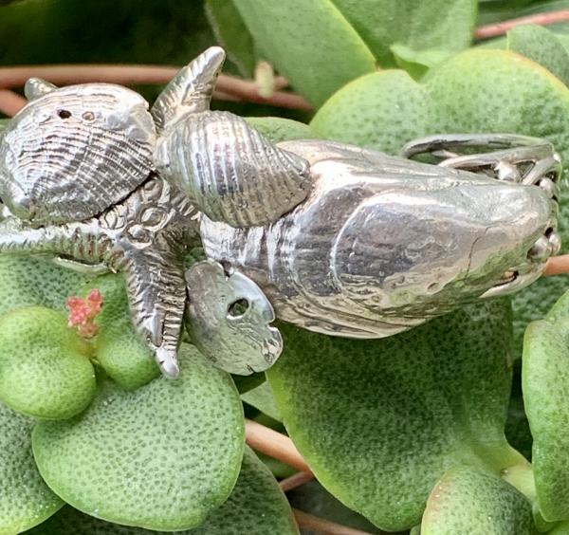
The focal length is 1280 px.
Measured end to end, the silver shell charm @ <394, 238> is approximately 2.5 centimetres.
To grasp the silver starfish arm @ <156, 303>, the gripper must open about 0.4 centimetres.
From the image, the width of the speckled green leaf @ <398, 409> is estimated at 1.9 centimetres.
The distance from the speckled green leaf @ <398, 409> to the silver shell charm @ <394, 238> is 2.2 centimetres.
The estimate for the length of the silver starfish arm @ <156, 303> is 1.0 centimetres.
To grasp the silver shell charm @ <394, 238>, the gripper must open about 1.3 centimetres.
